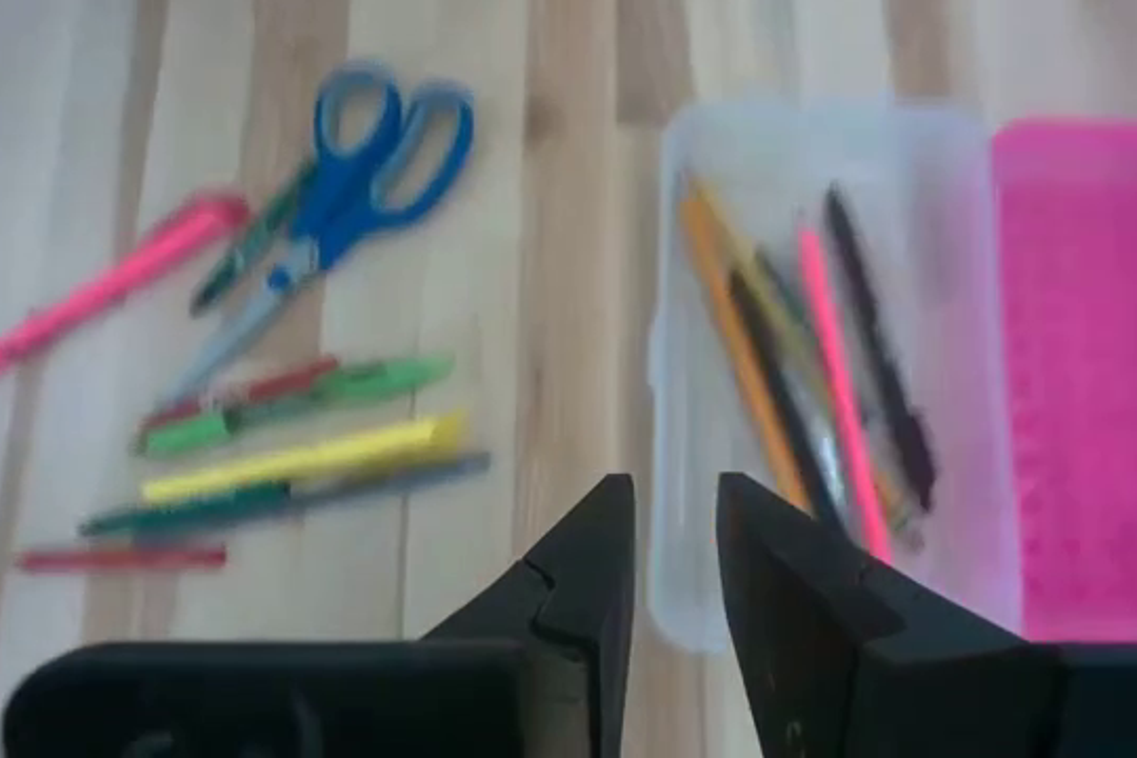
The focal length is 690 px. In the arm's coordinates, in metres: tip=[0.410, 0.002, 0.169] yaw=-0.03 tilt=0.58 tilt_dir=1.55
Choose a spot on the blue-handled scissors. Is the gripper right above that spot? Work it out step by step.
Blue-handled scissors: pixel (346, 180)
Going straight down, the gripper lands at: (638, 521)
Error right in the picture ≈ -0.130 m
Error up in the picture ≈ 0.150 m
Picture right, in the arm's axes = (cos(yaw), sin(yaw)) = (cos(-0.03), sin(-0.03)) = (1.000, -0.030)
Picture up, in the arm's axes = (-sin(yaw), cos(yaw)) = (0.030, 1.000)
Move = error right · picture right + error up · picture up = -0.130 · (1.000, -0.030) + 0.150 · (0.030, 1.000) = (-0.126, 0.154) m
Target = tip + move = (0.410, 0.002) + (-0.126, 0.154) = (0.284, 0.156) m
Length of the move = √((-0.126)² + 0.154²) = 0.199 m
Lined up (within 0.02 m)? 0.199 ≥ 0.02, so no
